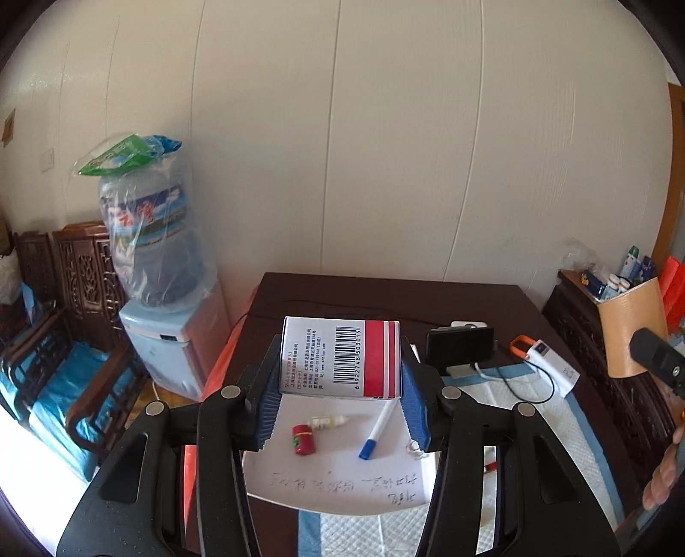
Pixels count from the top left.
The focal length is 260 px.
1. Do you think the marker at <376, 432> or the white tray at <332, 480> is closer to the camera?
white tray
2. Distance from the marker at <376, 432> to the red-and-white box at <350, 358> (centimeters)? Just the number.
31.8
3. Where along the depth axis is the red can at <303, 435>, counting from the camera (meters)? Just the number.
0.316
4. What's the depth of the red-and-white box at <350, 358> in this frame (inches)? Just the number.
3.9
